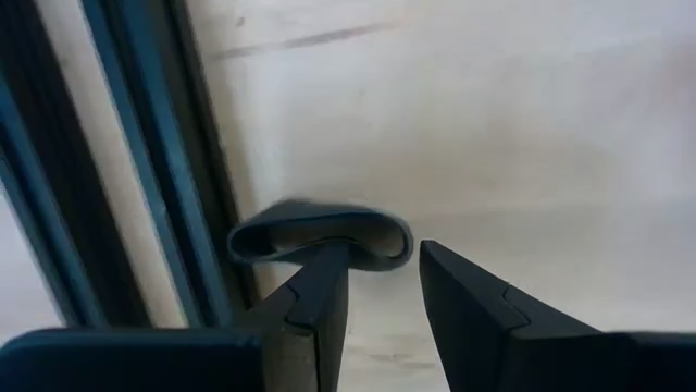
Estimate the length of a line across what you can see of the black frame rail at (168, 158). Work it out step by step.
Real size: about 2.7 cm
Endpoints: (137, 168), (219, 143)
Size in pixels = sqrt((219 - 137)^2 + (168 - 143)^2) = 86 px
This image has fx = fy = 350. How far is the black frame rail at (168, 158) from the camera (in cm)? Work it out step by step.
Depth = focal length * real size / size in pixels = 350 * 2.7 / 86 = 11.0 cm
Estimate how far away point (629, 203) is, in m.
0.105
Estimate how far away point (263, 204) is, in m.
0.129
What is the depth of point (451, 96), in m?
0.106
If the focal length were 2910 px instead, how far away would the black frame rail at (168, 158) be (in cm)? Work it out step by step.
Depth = focal length * real size / size in pixels = 2910 * 2.7 / 86 = 91.4 cm
